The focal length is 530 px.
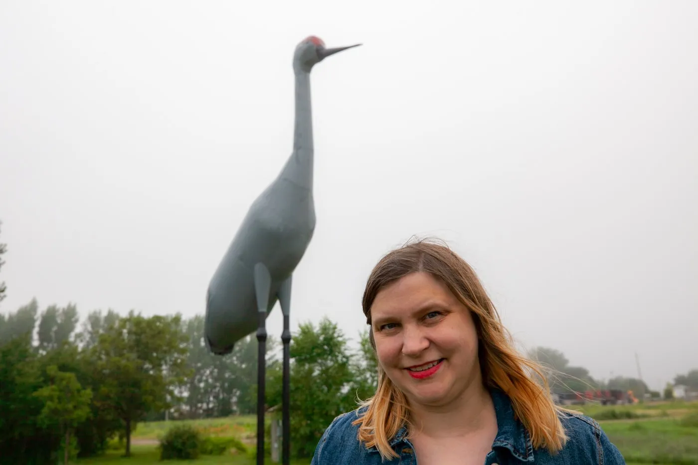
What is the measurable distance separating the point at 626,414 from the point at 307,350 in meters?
6.99

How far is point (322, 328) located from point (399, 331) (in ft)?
40.1

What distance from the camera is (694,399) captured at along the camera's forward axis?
10.3 m

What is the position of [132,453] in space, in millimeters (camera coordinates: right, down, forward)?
(-5381, 5511, 13133)

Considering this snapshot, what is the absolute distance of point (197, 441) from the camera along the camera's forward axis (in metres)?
12.8

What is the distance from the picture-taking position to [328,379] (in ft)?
40.9

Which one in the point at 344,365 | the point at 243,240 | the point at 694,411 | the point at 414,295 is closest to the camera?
the point at 414,295

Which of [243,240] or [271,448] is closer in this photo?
[243,240]

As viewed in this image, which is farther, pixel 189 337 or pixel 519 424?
pixel 189 337

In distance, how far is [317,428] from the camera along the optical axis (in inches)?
470

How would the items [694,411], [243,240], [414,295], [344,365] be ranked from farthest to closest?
[344,365]
[694,411]
[243,240]
[414,295]

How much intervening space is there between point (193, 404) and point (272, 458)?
34.8ft

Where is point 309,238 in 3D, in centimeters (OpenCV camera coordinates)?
(-45, 7, 605)

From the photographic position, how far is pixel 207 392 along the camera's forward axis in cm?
2227

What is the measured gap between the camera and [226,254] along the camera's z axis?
20.8ft

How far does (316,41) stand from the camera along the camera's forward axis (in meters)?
6.59

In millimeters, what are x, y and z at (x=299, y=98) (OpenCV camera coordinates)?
(-589, -1608, 6324)

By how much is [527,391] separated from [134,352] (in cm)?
1309

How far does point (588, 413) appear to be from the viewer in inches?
437

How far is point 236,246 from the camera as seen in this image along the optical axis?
6.17m

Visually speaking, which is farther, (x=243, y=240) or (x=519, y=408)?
(x=243, y=240)

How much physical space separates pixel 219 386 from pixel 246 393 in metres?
1.58

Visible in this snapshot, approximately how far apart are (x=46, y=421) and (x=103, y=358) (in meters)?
2.40
